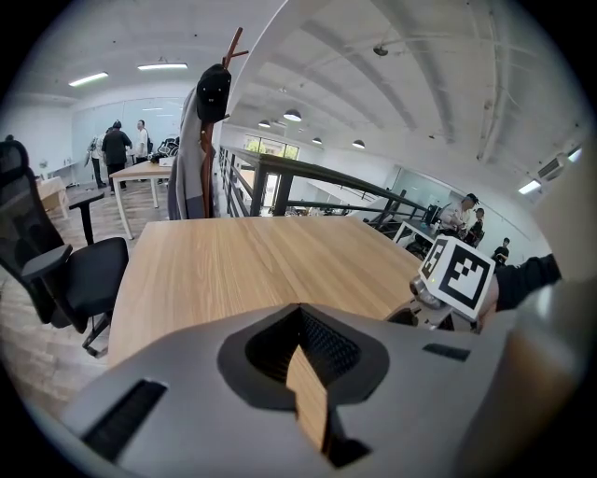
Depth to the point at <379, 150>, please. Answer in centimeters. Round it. The z-distance from the camera to the point at <379, 150> is 477 centimetres.
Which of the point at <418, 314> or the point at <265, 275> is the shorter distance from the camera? In this photo, of the point at <418, 314> and the point at <265, 275>, the one closer to the camera is the point at <418, 314>.
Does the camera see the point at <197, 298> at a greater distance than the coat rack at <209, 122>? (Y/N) N.
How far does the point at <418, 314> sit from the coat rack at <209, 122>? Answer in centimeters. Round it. The actual distance between the coat rack at <209, 122> and the point at <418, 314> is close to 98 centimetres.
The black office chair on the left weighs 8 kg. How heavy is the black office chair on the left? The black office chair on the left weighs 8 kg.
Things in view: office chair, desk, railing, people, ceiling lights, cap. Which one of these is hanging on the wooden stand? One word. Cap
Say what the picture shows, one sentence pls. A fisheye view from a grey gripper facing a light wooden table in a white open-plan office, with a black office chair on the left, a dark railing behind, a black-and-white marker cube on the right and people in the background.
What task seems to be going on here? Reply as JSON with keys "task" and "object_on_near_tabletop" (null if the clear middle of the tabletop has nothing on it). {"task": "unclear, gripper is held facing a mostly bare tabletop", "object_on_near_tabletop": null}
